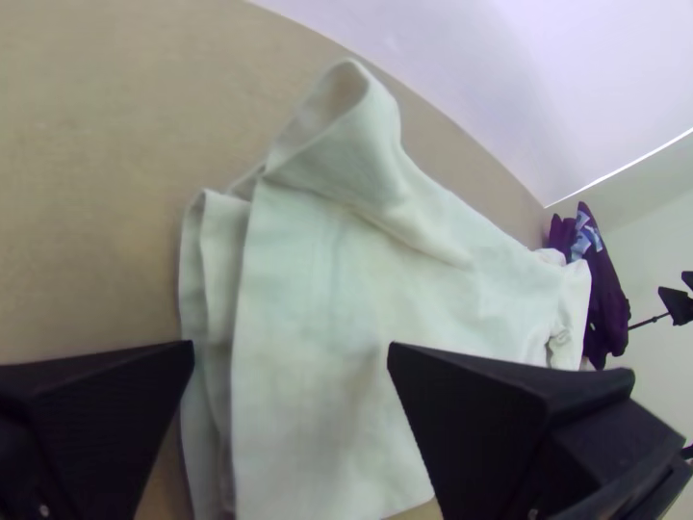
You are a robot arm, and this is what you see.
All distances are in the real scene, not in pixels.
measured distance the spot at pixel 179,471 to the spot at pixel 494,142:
819 mm.
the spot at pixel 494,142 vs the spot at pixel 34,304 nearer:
The spot at pixel 34,304.
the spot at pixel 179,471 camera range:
87 mm.
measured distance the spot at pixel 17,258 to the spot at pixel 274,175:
102 mm.
